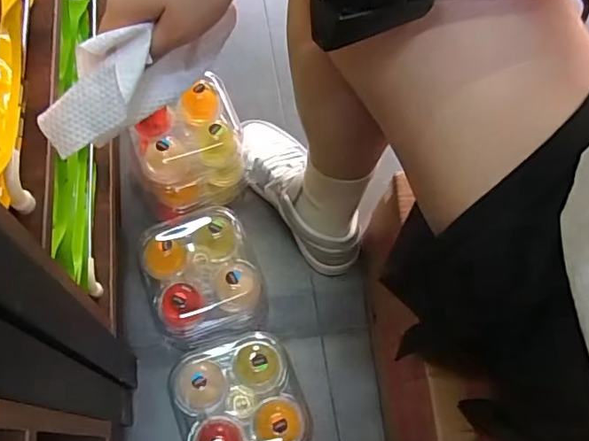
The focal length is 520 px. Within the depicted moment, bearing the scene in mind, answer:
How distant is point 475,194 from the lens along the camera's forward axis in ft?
1.351

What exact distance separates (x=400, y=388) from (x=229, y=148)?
0.335 meters

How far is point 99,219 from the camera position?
560mm

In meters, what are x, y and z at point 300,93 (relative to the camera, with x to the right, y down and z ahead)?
(0.004, -0.112, 0.462)

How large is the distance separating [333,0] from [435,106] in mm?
117

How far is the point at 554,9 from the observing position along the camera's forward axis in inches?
14.30

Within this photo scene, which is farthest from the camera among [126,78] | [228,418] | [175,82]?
[228,418]

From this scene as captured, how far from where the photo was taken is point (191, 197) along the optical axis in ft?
2.184

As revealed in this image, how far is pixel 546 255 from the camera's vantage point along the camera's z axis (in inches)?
15.90

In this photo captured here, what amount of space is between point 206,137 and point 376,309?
0.296 meters

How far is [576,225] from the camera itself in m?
0.336

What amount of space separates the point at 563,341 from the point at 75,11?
563 millimetres

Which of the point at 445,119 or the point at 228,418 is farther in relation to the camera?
the point at 228,418

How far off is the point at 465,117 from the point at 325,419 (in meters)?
0.416

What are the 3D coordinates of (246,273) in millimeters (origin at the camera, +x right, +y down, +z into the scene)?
(-59, 62, 618)

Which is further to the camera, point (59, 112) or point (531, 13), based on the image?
point (531, 13)

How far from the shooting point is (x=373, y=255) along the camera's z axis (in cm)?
67.0

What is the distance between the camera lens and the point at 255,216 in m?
0.724

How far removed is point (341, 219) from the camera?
0.625m

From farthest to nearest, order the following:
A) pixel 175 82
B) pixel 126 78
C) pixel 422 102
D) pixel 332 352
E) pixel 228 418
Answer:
pixel 332 352, pixel 228 418, pixel 422 102, pixel 175 82, pixel 126 78

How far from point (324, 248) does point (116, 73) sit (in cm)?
39.9

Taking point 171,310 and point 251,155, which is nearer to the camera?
point 171,310

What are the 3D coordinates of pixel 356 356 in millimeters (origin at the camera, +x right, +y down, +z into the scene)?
(76, 173, 683)
